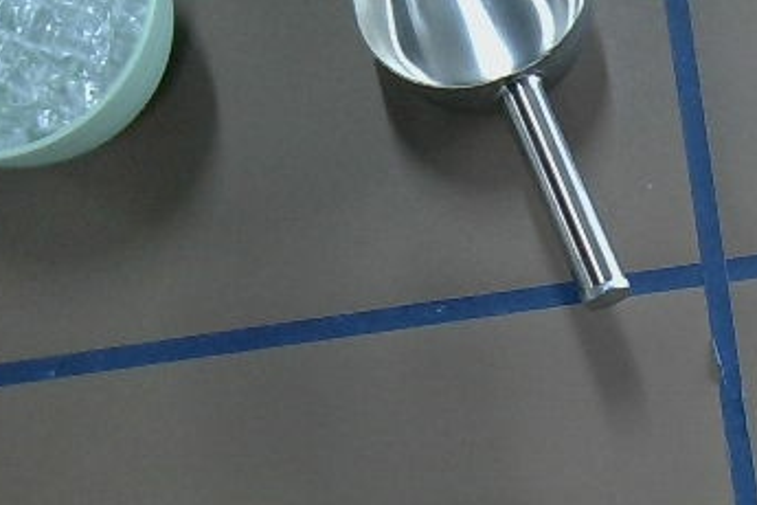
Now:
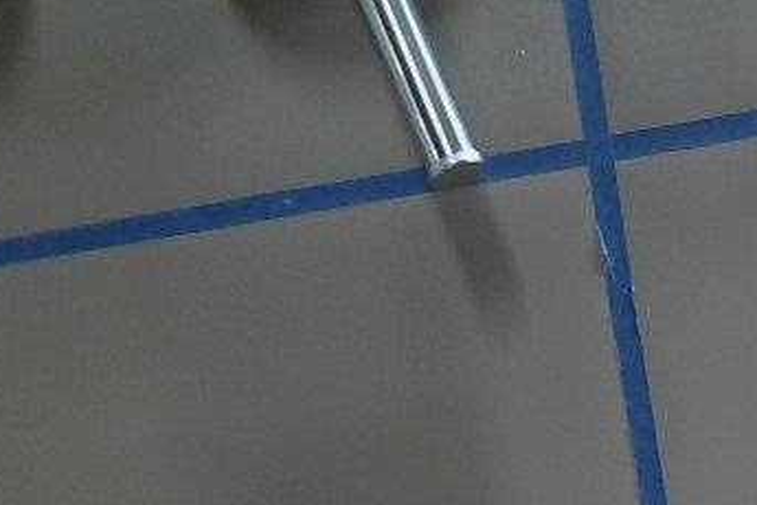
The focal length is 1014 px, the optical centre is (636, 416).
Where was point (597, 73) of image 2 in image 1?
[715, 206]
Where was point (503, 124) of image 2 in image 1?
[632, 247]
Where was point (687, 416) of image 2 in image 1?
out of view
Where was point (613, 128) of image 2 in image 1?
[727, 253]
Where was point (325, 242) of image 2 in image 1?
[471, 347]
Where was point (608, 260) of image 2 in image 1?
[722, 369]
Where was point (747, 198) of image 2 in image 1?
out of view
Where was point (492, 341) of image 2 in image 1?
[617, 438]
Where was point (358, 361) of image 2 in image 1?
[497, 453]
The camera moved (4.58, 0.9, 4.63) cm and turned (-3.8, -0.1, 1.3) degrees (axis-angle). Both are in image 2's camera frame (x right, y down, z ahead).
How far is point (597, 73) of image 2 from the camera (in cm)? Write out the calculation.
Same point in image 1: (715, 206)
Lens distortion: small
Corrected for the turn = (715, 206) rotated by (3.8, 0.1, -1.3) degrees = (712, 133)
Parallax in x = 712 - 597 = 115 px
Pixels from centre = 712 - 636 = 76 px
Depth = (focal length * move right - pixels from centre * move ahead) / parallax = (1014 * 4.58 - 76 * 4.63) / 115 = (4644.12 - 351.88) / 115 = 4292.24 / 115 = 37.3 cm
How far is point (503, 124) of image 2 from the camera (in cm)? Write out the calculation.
Same point in image 1: (632, 247)
Lens distortion: small
Corrected for the turn = (632, 247) rotated by (3.8, 0.1, -1.3) degrees = (629, 177)
Parallax in x = 629 - 503 = 126 px
Pixels from centre = 629 - 636 = -7 px
Depth = (focal length * move right - pixels from centre * move ahead) / parallax = (1014 * 4.58 - (-7) * 4.63) / 126 = (4644.12 - (-32.41)) / 126 = 4676.53 / 126 = 37.1 cm
